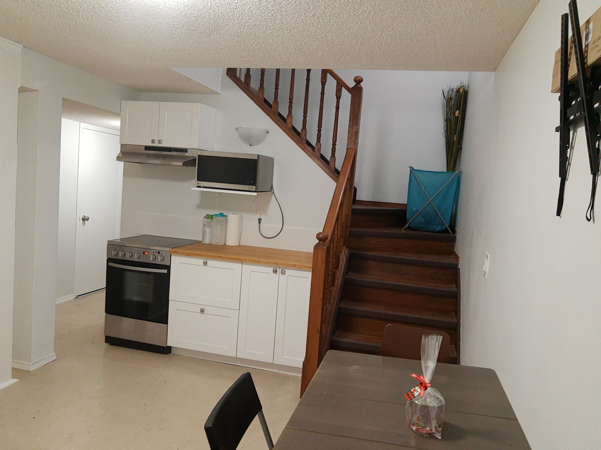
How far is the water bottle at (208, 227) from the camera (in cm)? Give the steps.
Opposite edges: (208, 214), (206, 243)
Physical span ≈ 27.4 cm
Apparent span = √((208 - 206)² + (243 - 214)²) = 29 px
Focal length ≈ 450 px
Distance = focal length × physical span / apparent span = 450 × 27.4 / 29 = 425.2 cm
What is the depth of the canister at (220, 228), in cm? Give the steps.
Opposite edges: (220, 212), (217, 245)
Physical span ≈ 29.9 cm
Apparent span = √((220 - 217)² + (245 - 212)²) = 33 px
Distance = focal length × physical span / apparent span = 450 × 29.9 / 33 = 407.7 cm
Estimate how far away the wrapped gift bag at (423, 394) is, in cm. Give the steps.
Opposite edges: (423, 334), (427, 435)
Physical span ≈ 31.7 cm
Apparent span = √((427 - 423)² + (435 - 334)²) = 101 px
Distance = focal length × physical span / apparent span = 450 × 31.7 / 101 = 141.2 cm
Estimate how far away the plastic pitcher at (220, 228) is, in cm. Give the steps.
Opposite edges: (220, 212), (218, 245)
Physical span ≈ 30.0 cm
Apparent span = √((220 - 218)² + (245 - 212)²) = 33 px
Distance = focal length × physical span / apparent span = 450 × 30.0 / 33 = 409.1 cm
